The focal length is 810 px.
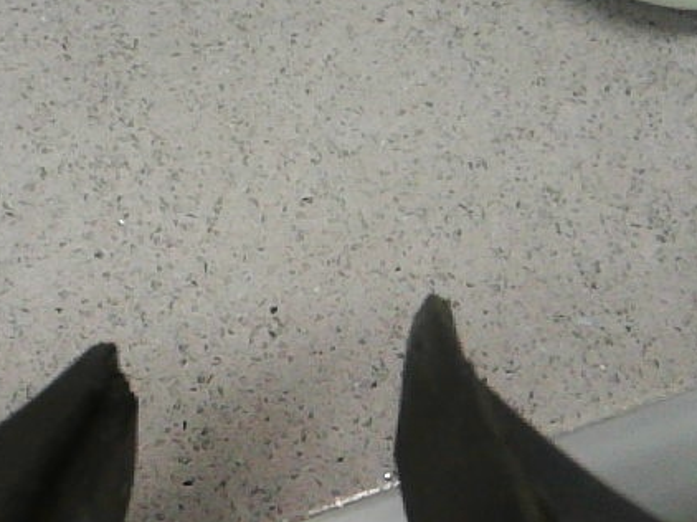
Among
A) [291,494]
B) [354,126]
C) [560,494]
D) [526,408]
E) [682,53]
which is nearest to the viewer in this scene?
[560,494]

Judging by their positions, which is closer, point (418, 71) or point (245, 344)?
point (245, 344)

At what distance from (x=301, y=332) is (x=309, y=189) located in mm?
51

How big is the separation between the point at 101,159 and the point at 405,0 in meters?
0.13

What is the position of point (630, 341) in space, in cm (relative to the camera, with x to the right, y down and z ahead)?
(9.2, 2.6, 28.1)

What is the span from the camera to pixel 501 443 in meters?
0.09

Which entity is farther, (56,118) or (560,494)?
(56,118)

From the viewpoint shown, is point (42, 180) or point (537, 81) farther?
point (537, 81)

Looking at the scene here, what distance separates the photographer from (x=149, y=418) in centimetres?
24.7

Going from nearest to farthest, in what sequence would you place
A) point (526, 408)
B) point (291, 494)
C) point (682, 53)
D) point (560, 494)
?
point (560, 494), point (291, 494), point (526, 408), point (682, 53)

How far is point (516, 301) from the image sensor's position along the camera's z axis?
279mm

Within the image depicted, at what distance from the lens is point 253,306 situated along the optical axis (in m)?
0.26

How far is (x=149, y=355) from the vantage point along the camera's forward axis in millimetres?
253

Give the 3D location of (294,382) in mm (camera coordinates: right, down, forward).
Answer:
(-17, 38, 258)

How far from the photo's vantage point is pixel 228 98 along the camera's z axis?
288 mm

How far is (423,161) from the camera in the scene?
0.29 meters

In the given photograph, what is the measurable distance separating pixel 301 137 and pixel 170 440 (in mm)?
113

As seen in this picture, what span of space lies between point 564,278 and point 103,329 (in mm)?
154

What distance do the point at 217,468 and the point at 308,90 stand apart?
13.6cm

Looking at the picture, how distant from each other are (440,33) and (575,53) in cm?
5.3

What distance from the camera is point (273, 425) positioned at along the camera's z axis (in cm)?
25.2

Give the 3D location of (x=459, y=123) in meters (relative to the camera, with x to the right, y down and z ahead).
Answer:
(0.041, -0.051, 0.300)

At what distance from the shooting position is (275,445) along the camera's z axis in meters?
0.25
